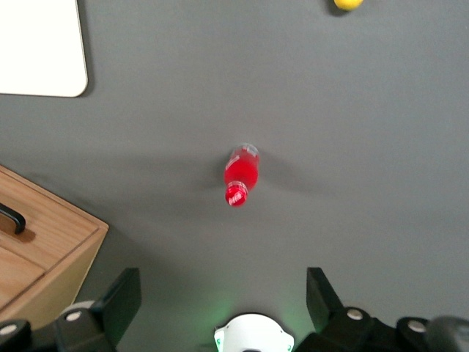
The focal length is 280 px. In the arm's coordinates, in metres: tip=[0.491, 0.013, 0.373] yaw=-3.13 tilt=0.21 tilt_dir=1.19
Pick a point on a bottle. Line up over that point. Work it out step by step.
Bottle: at (242, 169)
Where the gripper would land: (249, 138)
Offset right in the image ≈ -0.005 m
Offset up in the image ≈ -0.017 m
Image right, in the arm's axes = (cos(yaw), sin(yaw)) = (cos(-3.13), sin(-3.13)) = (-1.000, -0.012)
Image up, in the arm's axes = (-sin(yaw), cos(yaw)) = (0.012, -1.000)
Move = offset right × image right + offset up × image up = -0.005 × (-1.000, -0.012) + (-0.017) × (0.012, -1.000) = (0.005, 0.017) m
Goal = tip + move = (0.491, 0.013) + (0.005, 0.017) = (0.496, 0.030) m
Distance to move = √(0.005² + 0.017²) = 0.018 m
Already lined up (within 0.02 m)? 0.018 < 0.02, so yes
